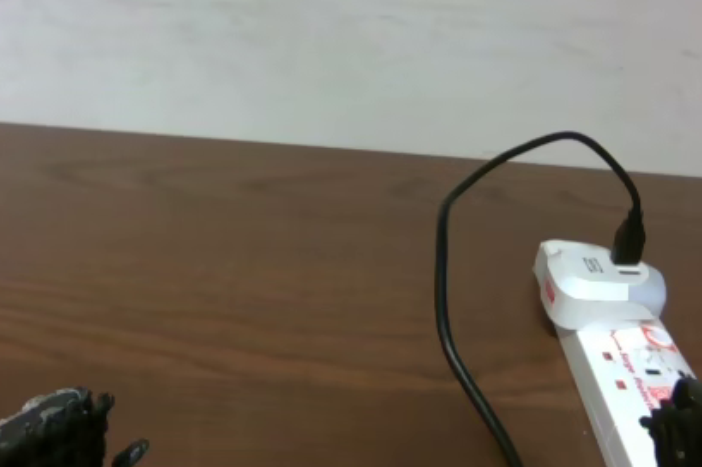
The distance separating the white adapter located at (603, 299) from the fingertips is 27.4 cm.
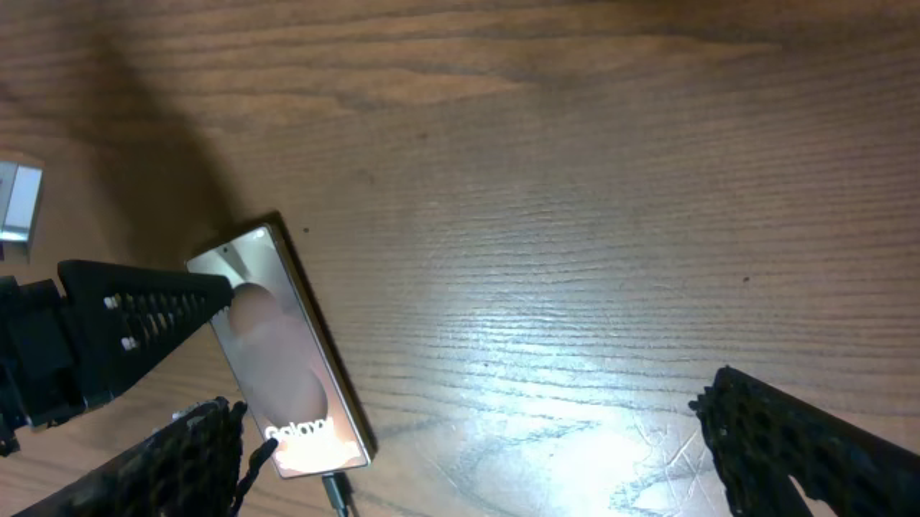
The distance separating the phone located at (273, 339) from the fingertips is 22.6 cm.
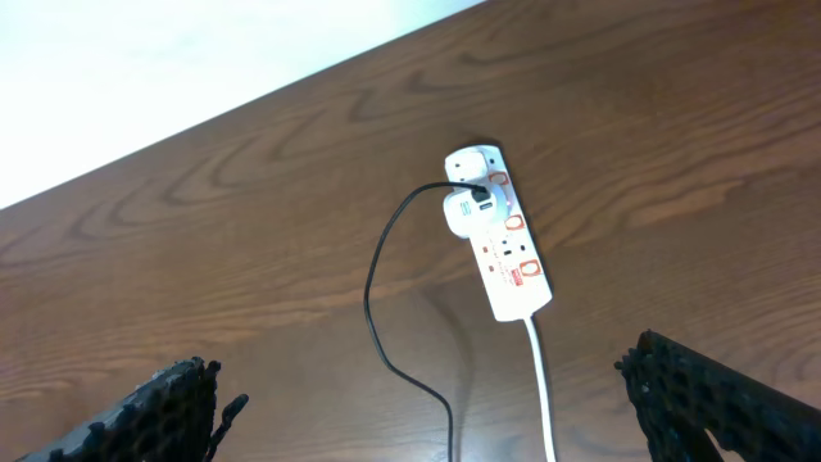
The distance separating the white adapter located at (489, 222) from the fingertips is 37.5 cm.
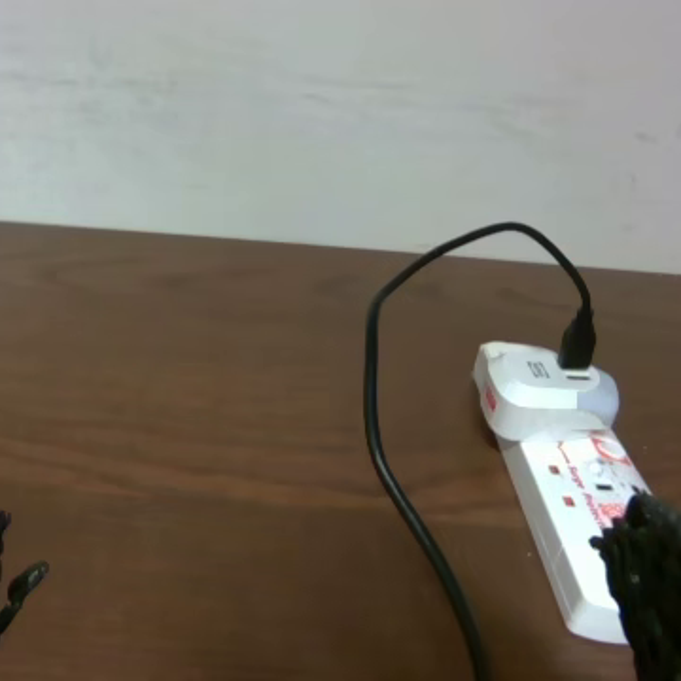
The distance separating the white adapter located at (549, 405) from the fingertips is 27.1 cm.
